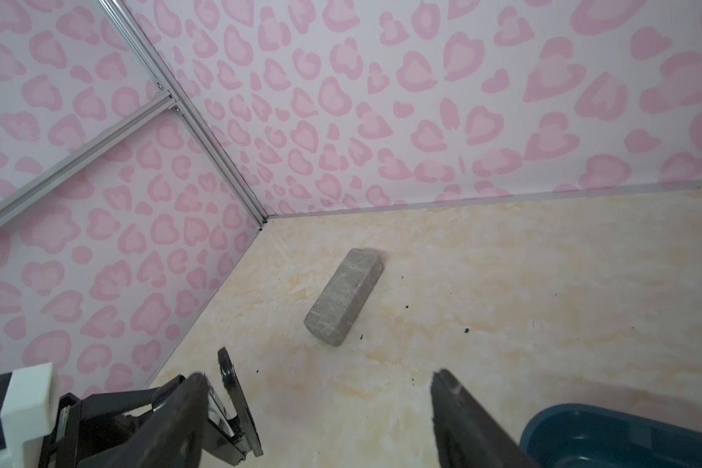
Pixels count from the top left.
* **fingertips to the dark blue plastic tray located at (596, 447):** Right: 239 mm; down: 197 mm; forward: 85 mm.
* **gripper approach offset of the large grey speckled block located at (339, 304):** 318 mm.
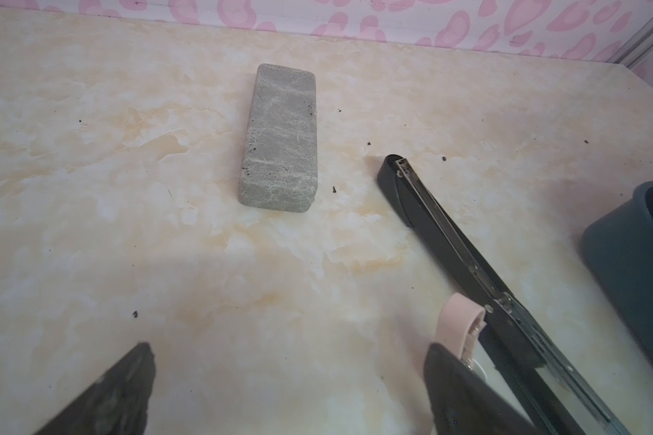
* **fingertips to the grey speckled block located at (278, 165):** Left: 4 mm; up: 4 mm; forward: 162 mm.
